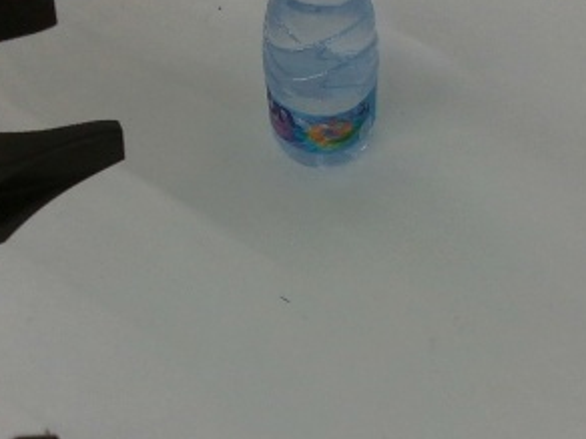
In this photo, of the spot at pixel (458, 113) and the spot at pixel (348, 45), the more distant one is the spot at pixel (458, 113).
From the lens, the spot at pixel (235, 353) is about 51.0 cm away.
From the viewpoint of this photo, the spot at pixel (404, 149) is 58.1 cm away.
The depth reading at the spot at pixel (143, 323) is 52.1 cm.
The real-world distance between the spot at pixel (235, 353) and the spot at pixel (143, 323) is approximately 5.7 cm.
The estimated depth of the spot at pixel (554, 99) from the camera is 60.0 cm.
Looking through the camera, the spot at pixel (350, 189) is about 56.5 cm away.
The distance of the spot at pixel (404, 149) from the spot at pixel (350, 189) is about 4.7 cm.
